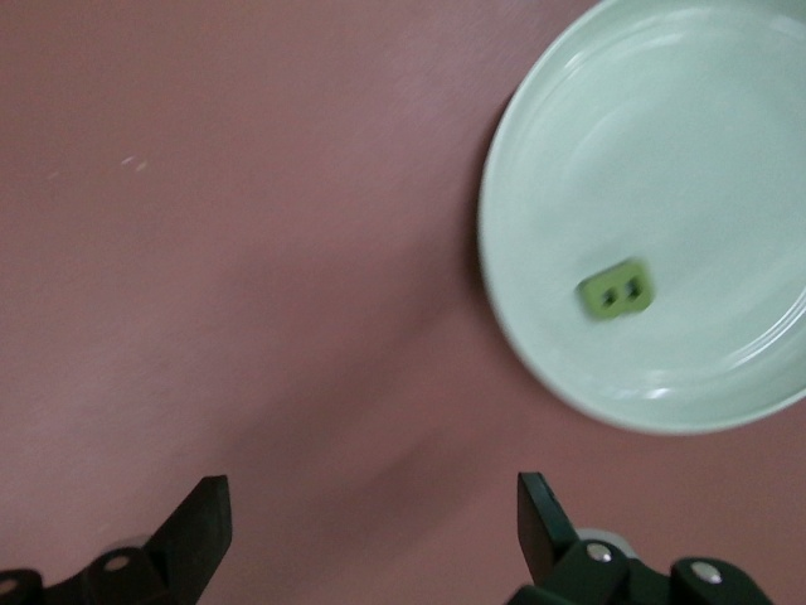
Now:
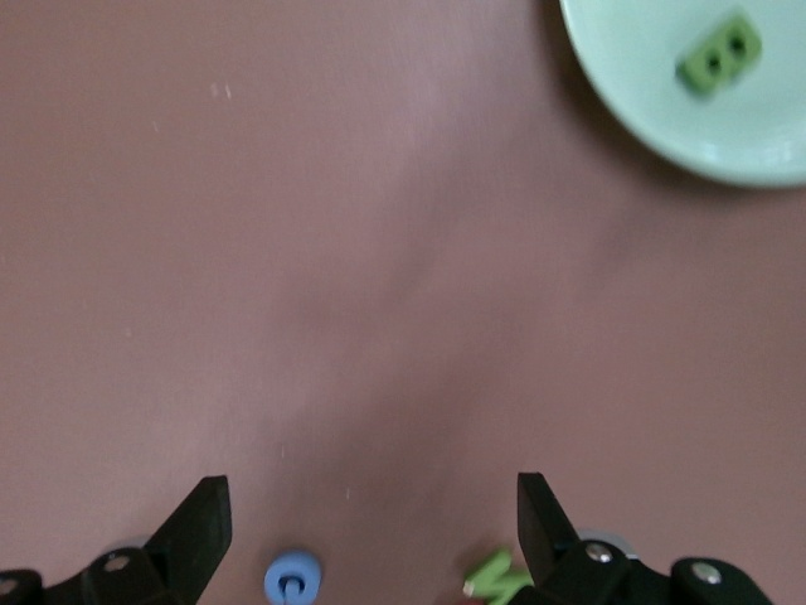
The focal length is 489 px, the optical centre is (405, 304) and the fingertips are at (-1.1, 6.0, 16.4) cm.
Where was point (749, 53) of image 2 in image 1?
[642, 302]
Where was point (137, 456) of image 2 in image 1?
out of view
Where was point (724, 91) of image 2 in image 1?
[615, 322]
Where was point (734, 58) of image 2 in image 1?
[629, 301]
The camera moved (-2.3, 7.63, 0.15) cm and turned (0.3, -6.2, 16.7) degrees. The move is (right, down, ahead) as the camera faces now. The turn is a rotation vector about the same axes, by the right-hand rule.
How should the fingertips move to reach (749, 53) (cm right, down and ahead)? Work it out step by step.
Same point in image 1: (642, 302)
Lens distortion: small
Without the rotation = (642, 302) rotated by (-0.3, 6.2, -16.7) degrees = (699, 224)
Disparity in y = 224 - 53 = 171 px
Pixels from centre = 224 - 304 = -80 px
Depth = (focal length * move down - pixels from centre * move ahead) / disparity = (489 * 7.63 - (-80) * 0.15) / 171 = (3731.07 - (-12)) / 171 = 3743.07 / 171 = 21.9 cm
Right of the camera: about 15.6 cm
Down from the camera: about -11.4 cm
Offset = (right, down, depth) - fingertips = (15.6, -11.4, 21.9) - (-1.1, 6.0, 16.4) = (16.7, -17.4, 5.5) cm
Between the fingers? no
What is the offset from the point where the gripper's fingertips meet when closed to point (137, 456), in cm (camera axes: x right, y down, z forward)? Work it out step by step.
Same point in image 1: out of view, so can't triangulate
Depth: about 27.2 cm
Right of the camera: about -15.1 cm
Down from the camera: about 8.6 cm
Offset = (right, down, depth) - fingertips = (-15.1, 8.6, 27.2) - (-1.1, 6.0, 16.4) = (-14.0, 2.6, 10.8) cm
Between the fingers? no
